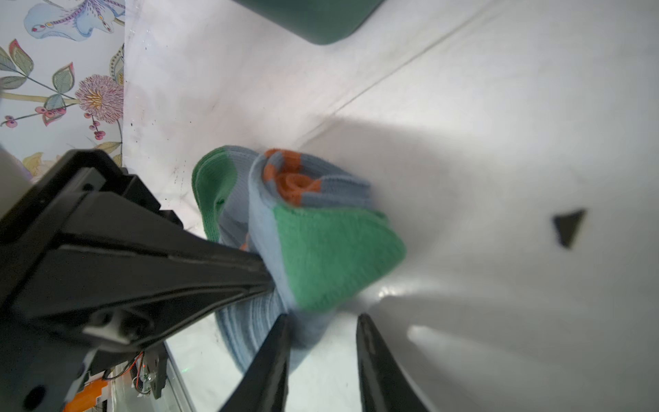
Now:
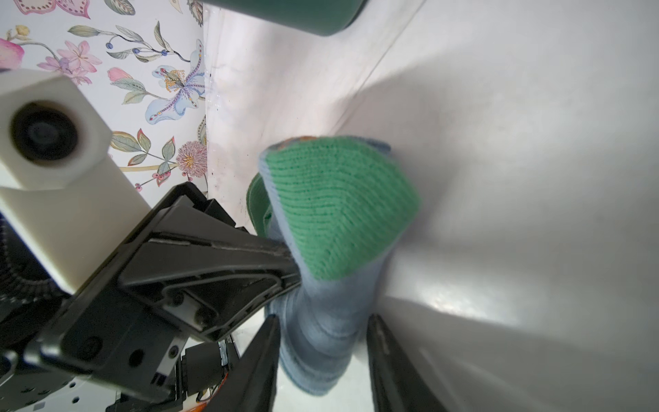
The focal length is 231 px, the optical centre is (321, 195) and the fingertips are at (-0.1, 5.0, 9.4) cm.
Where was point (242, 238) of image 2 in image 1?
[206, 247]
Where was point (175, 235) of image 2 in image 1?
[106, 240]
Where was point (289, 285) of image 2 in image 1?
[254, 293]
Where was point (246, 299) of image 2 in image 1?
[196, 306]
